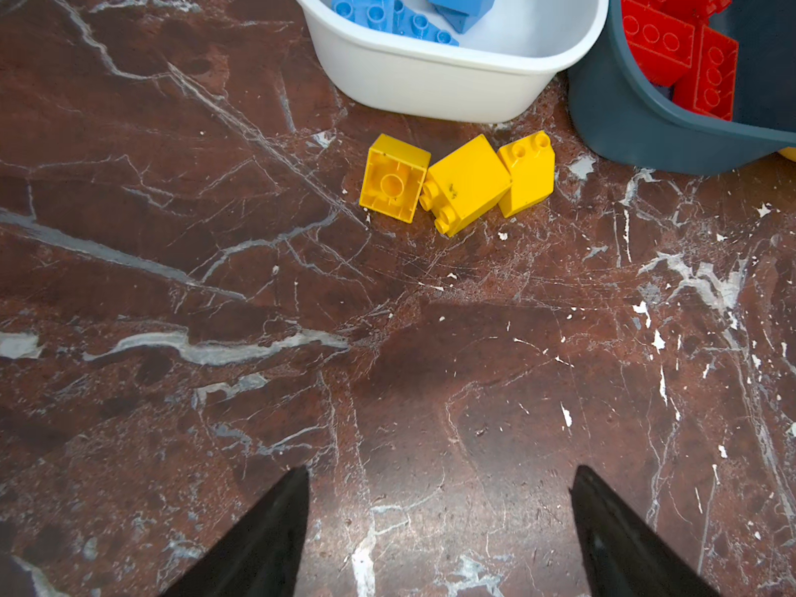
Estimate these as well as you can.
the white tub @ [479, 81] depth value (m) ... 0.168
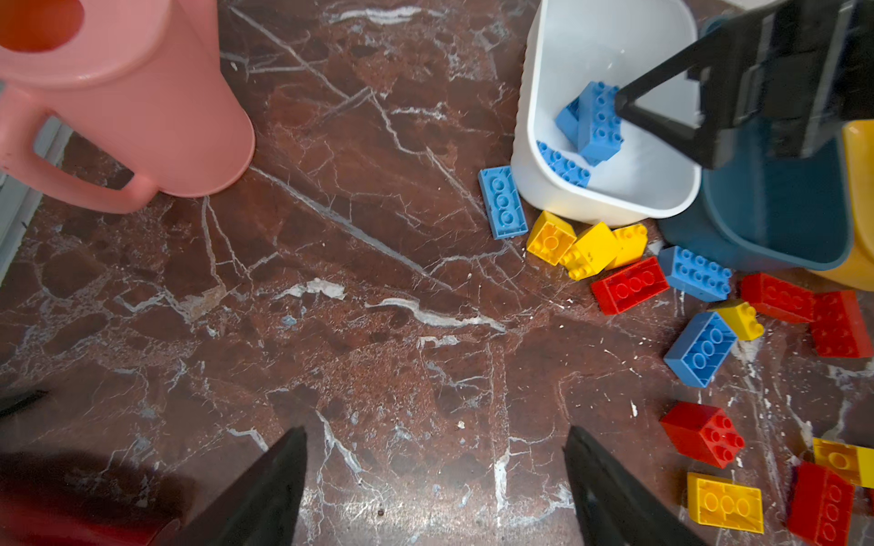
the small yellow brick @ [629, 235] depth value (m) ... 0.285
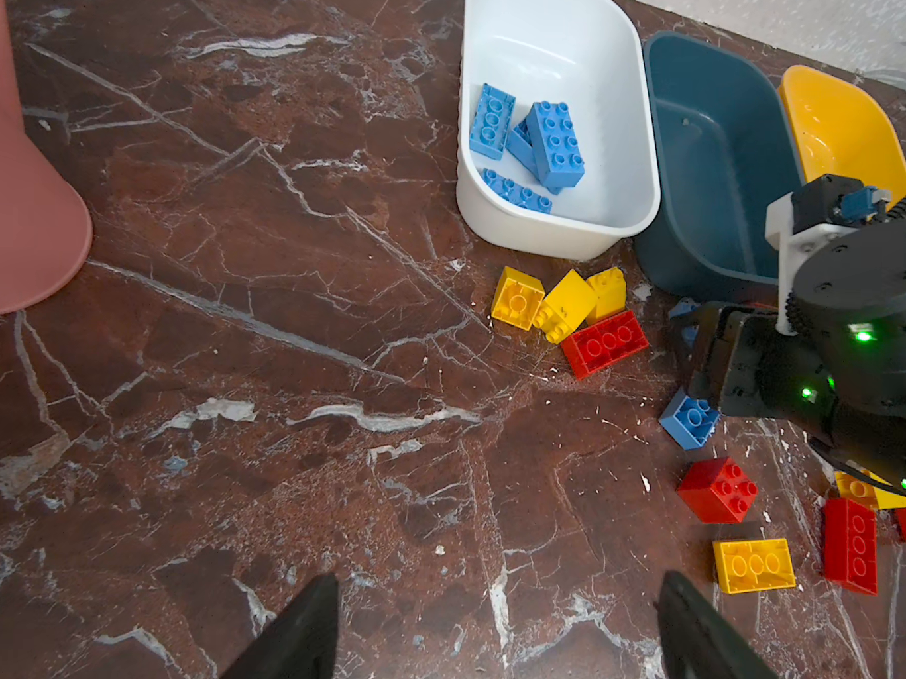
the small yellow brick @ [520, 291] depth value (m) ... 0.337
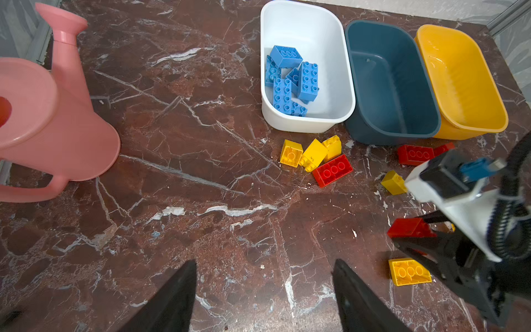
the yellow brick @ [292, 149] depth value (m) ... 0.317
